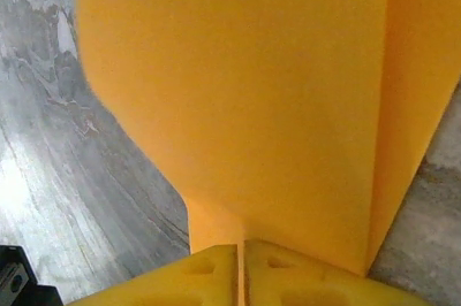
How far back from the lens is the paper located at (249, 13)?
Answer: 8.2 cm, roughly.
sideways offset the paper located at (249, 13) vs gripper
Answer: 0.1 cm right, roughly.
End effector frame, image vertical: up or down toward the paper located at (249, 13)?
Answer: Up, as the camera sees it.
